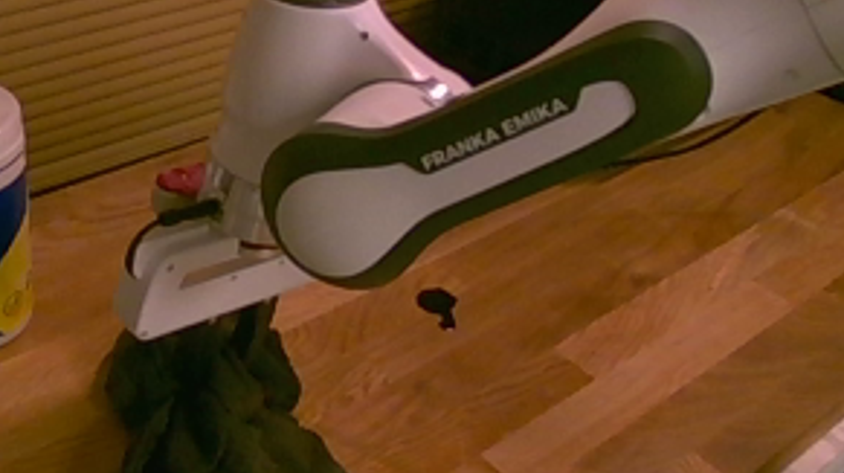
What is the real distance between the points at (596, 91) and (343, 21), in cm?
18.4
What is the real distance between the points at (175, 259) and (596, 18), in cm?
32.0
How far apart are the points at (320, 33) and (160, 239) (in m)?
0.18
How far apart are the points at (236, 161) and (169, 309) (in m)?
0.12
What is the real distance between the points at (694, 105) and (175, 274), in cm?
35.7
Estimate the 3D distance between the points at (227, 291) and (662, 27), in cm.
37.7
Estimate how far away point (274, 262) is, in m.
0.84
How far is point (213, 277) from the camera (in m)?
0.80
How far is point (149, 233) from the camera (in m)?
0.76
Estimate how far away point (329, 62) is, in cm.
71.5
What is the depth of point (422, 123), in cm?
61.5
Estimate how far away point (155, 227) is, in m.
0.77
